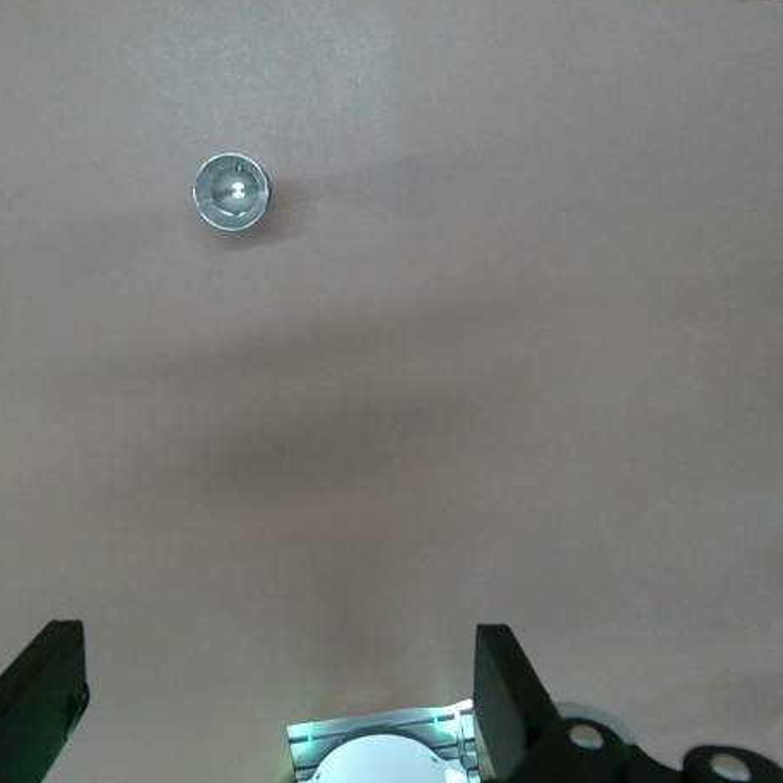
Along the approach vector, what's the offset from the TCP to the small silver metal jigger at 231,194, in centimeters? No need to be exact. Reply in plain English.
Ignoring sideways offset, the small silver metal jigger at 231,194 is ahead of the fingertips along the approach axis by 35 cm.

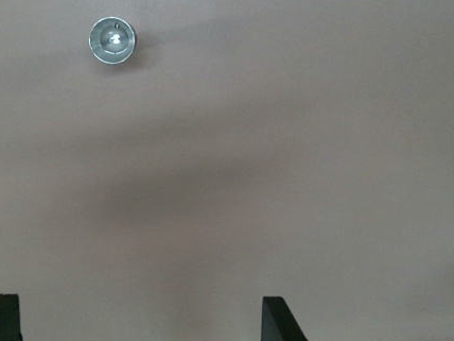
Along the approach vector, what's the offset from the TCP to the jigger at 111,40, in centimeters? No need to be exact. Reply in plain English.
Ignoring sideways offset, the jigger at 111,40 is ahead of the fingertips along the approach axis by 38 cm.

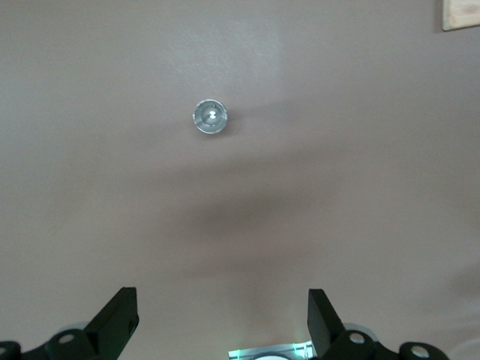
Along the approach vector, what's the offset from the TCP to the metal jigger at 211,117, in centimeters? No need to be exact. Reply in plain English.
Ignoring sideways offset, the metal jigger at 211,117 is ahead of the fingertips along the approach axis by 35 cm.

